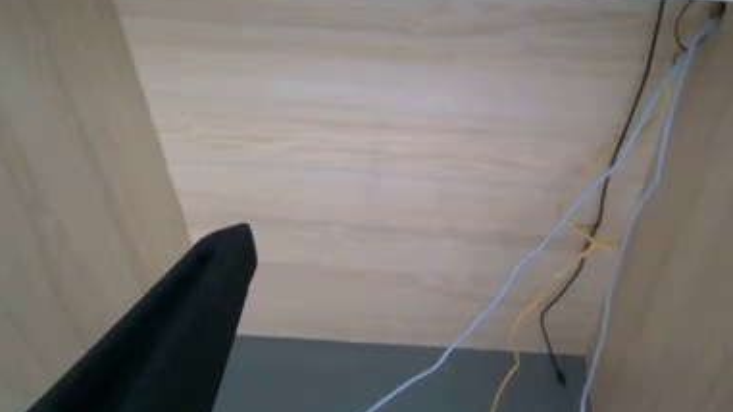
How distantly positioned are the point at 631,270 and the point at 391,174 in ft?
1.305

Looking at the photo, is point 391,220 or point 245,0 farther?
point 391,220

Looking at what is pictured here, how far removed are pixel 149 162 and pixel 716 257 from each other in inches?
30.39

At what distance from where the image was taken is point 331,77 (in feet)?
2.993

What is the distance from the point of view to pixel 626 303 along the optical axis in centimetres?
96.0

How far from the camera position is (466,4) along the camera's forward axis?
0.816 metres

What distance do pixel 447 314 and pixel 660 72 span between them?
58.3 centimetres

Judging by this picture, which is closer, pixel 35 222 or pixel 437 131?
pixel 35 222

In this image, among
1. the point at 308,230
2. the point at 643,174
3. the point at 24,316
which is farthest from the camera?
the point at 308,230

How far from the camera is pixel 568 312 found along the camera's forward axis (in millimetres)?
1121

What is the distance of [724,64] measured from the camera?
69.1 centimetres

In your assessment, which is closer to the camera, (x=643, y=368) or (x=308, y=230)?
(x=643, y=368)

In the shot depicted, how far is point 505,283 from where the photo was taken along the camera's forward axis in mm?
1111

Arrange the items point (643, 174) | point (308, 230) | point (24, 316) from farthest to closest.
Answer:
point (308, 230) → point (643, 174) → point (24, 316)

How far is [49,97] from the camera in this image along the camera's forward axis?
0.775m

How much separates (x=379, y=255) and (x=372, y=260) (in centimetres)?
2.0

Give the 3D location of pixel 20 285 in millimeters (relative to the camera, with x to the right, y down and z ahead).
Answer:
(-354, 86, 727)

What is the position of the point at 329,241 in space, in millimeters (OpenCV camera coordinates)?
(-57, 63, 1112)

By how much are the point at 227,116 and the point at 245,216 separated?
7.85 inches

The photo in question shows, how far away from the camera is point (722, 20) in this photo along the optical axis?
71.2 centimetres

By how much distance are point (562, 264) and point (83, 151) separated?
0.712 meters

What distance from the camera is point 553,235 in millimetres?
1014

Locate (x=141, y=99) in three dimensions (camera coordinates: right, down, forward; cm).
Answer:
(-30.4, -14.3, 96.8)
